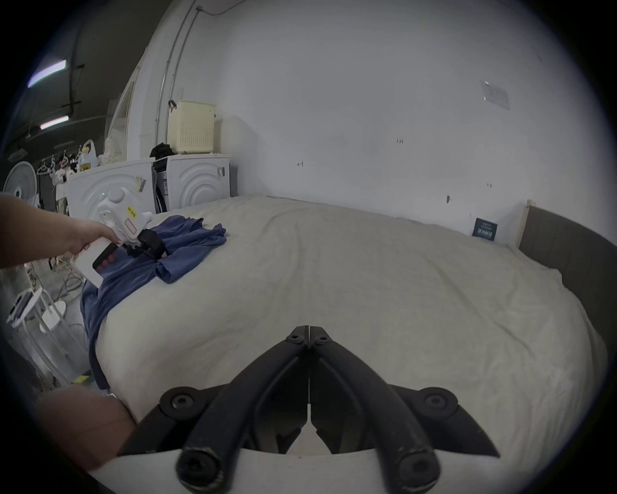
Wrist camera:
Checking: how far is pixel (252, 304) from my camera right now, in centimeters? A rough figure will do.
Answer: 28 cm
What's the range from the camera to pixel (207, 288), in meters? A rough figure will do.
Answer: 0.30 m
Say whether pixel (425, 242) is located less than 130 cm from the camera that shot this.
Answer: Yep
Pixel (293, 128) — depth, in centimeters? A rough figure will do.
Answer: 111 cm
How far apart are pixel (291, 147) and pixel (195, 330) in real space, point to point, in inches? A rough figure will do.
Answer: 50 in
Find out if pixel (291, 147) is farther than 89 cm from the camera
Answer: Yep
